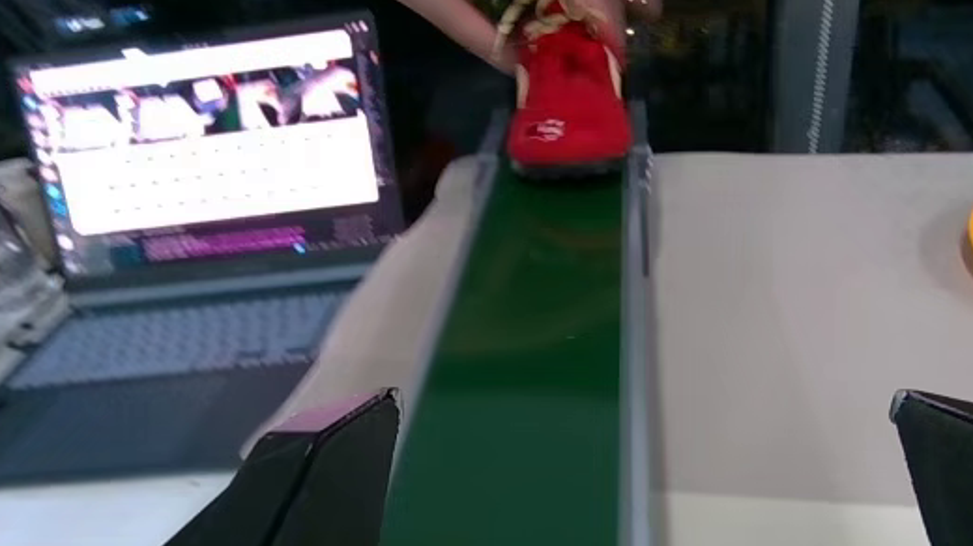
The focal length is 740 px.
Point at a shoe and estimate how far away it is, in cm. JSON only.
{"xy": [571, 126], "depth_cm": 37.4}
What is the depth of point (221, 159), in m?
0.59
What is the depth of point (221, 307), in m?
0.59
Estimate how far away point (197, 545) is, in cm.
6.5
